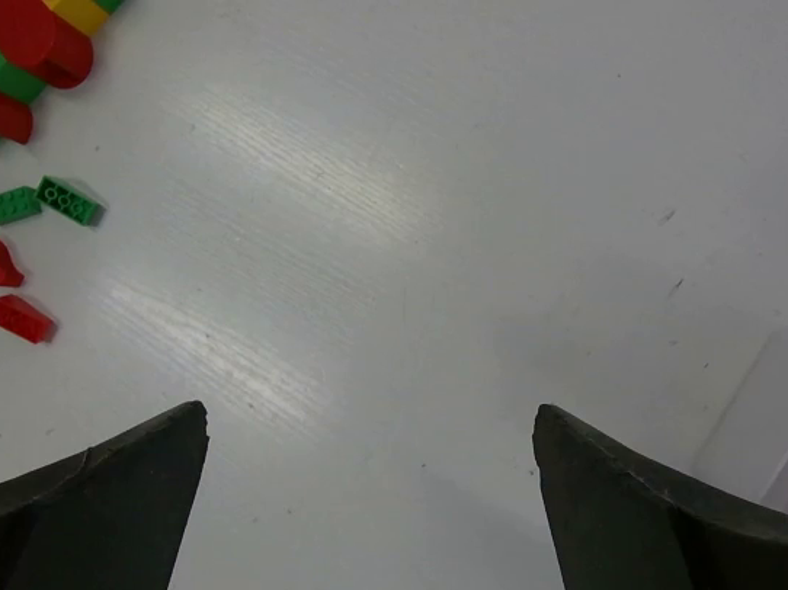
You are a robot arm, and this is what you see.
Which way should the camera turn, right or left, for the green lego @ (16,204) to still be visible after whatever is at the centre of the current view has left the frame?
left
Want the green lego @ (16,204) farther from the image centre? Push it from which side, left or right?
right
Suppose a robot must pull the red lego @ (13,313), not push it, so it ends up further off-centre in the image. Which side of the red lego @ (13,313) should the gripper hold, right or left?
left
